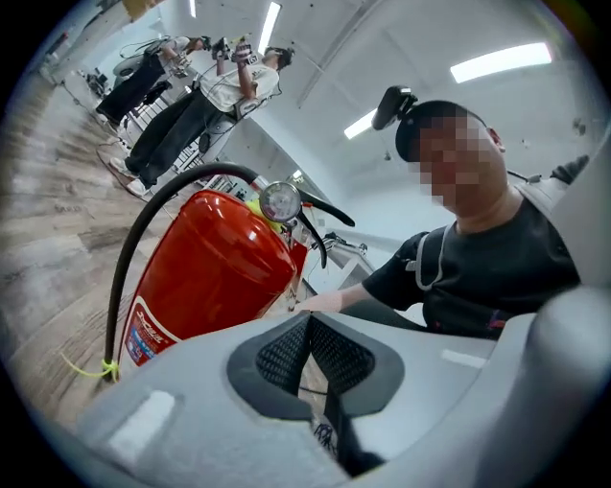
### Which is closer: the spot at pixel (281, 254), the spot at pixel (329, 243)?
the spot at pixel (281, 254)

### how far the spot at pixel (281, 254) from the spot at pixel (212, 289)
around 6 centimetres

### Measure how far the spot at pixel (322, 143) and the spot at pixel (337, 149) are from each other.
around 45 centimetres

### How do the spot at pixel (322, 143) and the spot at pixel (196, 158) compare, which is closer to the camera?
the spot at pixel (196, 158)

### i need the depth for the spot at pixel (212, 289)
around 9 centimetres

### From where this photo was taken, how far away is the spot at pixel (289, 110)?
around 297 centimetres

